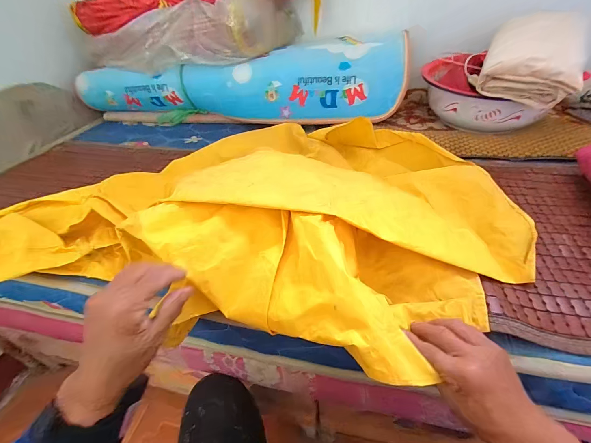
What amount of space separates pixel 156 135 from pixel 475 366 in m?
1.037

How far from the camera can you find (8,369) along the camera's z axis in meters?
0.916

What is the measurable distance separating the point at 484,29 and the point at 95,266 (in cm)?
148.2

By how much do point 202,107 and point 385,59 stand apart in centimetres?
60.1

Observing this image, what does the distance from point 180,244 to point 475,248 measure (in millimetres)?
431

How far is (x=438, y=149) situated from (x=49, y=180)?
3.151ft

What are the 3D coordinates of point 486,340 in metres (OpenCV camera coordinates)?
(0.208, 0.130, 0.303)

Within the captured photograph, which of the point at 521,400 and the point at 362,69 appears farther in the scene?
the point at 362,69

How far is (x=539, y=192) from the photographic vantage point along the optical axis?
58.2 centimetres

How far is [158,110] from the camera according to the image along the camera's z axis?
99.2 cm

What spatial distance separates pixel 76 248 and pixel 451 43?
4.906 ft

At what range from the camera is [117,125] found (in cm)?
102.9

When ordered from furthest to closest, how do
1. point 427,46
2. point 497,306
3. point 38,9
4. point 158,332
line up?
point 427,46
point 38,9
point 497,306
point 158,332

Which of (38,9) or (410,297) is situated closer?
(410,297)

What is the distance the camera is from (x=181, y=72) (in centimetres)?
89.6

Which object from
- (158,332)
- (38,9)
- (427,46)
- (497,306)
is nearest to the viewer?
(158,332)

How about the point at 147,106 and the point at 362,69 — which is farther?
the point at 147,106

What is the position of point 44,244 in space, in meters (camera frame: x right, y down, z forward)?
(-0.431, 0.039, 0.477)

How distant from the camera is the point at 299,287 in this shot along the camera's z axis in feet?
1.081

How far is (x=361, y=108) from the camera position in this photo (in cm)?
84.6

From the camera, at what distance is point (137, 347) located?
0.797ft

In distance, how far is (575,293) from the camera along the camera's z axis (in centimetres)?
39.2

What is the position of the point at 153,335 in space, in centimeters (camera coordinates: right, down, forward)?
(-12.9, 10.3, 25.2)
